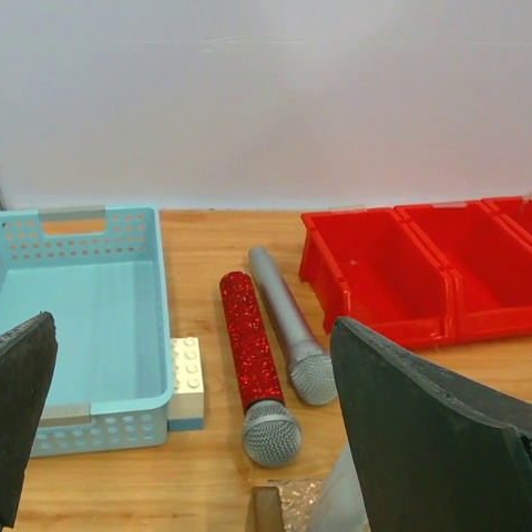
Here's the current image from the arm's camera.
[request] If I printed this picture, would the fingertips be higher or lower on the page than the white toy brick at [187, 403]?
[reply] higher
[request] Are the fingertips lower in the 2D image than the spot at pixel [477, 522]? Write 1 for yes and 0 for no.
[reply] 0
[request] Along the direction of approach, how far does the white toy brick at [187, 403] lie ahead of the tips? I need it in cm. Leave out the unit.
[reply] 9.2
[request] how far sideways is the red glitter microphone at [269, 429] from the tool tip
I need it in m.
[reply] 0.060 to the right
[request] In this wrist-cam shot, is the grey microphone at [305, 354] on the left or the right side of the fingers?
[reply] right
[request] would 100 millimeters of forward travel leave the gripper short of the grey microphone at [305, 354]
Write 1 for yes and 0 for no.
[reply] 1
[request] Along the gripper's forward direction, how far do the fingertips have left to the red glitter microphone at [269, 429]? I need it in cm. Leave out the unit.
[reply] 6.6
